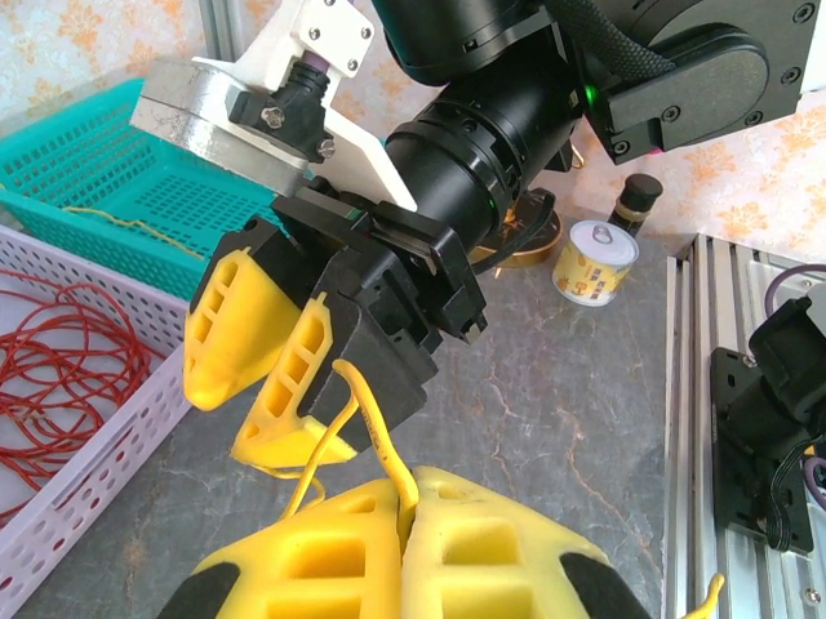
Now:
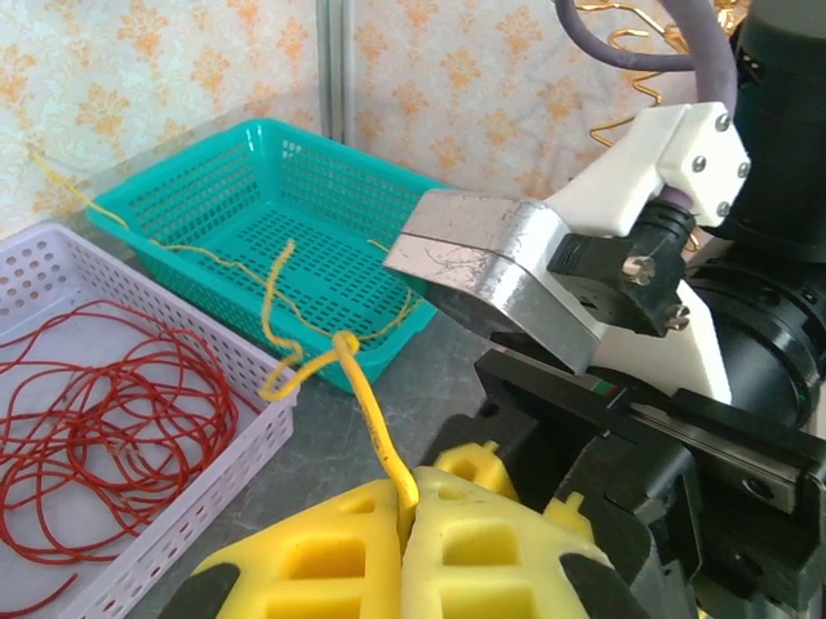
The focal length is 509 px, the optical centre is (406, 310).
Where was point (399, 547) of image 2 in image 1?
on the gripper
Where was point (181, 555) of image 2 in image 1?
[106, 506]
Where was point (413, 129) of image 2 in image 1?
hidden
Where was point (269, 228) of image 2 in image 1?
[168, 192]
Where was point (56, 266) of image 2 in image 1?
out of view
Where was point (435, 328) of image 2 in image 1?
hidden
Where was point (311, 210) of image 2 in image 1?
[212, 171]
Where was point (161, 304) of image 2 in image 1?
[54, 265]
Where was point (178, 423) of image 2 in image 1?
[88, 384]
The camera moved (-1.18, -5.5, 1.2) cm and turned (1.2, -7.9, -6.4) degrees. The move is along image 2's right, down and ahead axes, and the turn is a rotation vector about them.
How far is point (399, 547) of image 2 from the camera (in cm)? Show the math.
Same point in image 1: it moves with the camera, so can't triangulate
Depth: about 6.5 cm
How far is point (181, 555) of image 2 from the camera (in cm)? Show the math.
Same point in image 1: (106, 506)
Lens distortion: small
Without the rotation = (106, 506) rotated by (-1.2, 7.9, 6.4) degrees = (173, 475)
Parallax in y = 475 - 555 = -80 px
Pixels from centre = 475 - 310 = 165 px
Depth = (focal length * move down - pixels from centre * move ahead) / parallax = (509 * (-5.5) - 165 * 1.2) / (-80) = (-2799.5 - 198) / (-80) = -2997.5 / (-80) = 37.5 cm
